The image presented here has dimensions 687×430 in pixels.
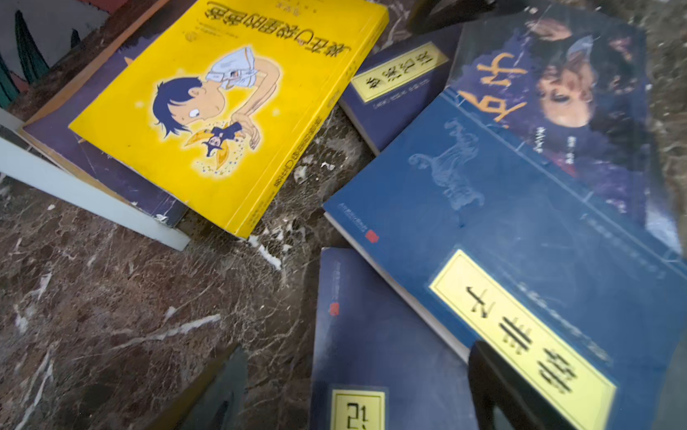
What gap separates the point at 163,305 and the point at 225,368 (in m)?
0.182

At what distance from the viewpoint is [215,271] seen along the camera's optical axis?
0.762 ft

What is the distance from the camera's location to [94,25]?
382 mm

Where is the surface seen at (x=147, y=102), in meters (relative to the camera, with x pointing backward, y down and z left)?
(-0.207, -0.078, 0.144)

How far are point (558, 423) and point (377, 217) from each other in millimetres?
119

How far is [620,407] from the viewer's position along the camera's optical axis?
0.131 metres

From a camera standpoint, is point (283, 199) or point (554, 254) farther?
point (283, 199)

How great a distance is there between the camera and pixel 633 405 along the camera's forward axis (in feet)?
0.431

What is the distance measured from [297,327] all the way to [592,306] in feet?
0.597

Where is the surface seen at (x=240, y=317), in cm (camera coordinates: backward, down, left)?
(-21.7, 7.1, 7.7)

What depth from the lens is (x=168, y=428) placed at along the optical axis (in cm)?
6.5

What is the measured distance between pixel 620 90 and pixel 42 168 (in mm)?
369

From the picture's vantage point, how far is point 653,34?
0.807 feet

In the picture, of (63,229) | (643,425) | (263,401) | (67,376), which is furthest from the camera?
(63,229)

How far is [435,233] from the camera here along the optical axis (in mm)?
166

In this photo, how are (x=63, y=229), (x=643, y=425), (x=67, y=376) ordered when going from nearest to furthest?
(x=643, y=425) < (x=67, y=376) < (x=63, y=229)

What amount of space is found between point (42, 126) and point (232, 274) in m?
0.190

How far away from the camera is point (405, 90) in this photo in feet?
0.791

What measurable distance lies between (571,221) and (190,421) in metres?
0.206

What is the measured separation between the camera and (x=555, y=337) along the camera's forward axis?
14.5 cm

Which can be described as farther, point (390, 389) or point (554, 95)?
point (554, 95)

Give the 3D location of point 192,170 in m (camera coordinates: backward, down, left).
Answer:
(-0.189, -0.029, 0.101)
